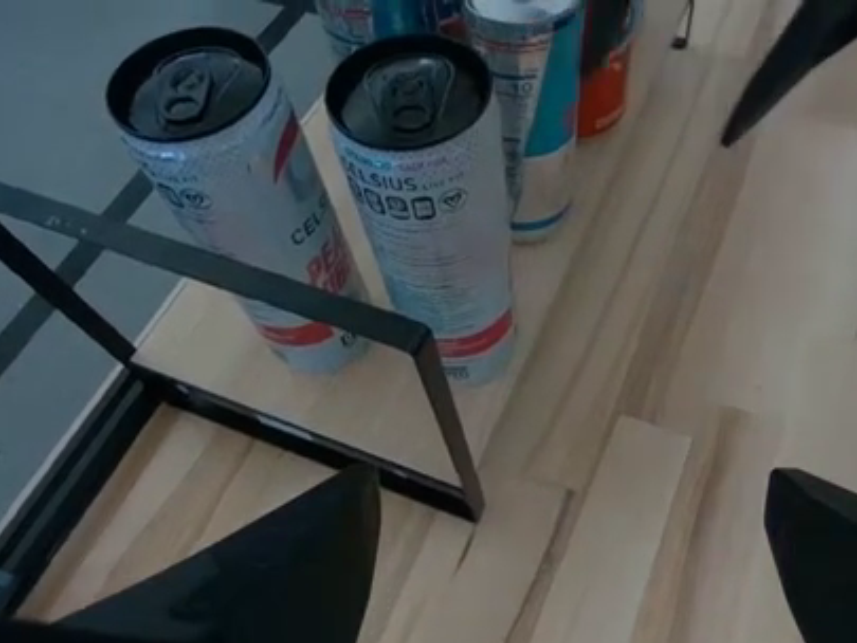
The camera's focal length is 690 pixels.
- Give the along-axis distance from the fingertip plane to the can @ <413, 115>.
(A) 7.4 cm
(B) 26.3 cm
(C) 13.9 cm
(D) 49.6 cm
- (C) 13.9 cm
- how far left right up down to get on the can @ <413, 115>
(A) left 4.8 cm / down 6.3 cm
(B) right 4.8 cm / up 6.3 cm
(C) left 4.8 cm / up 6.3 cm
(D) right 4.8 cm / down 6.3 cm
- (C) left 4.8 cm / up 6.3 cm
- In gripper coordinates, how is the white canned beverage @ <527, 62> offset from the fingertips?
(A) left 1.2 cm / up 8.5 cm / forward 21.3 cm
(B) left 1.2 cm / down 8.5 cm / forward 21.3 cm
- (A) left 1.2 cm / up 8.5 cm / forward 21.3 cm
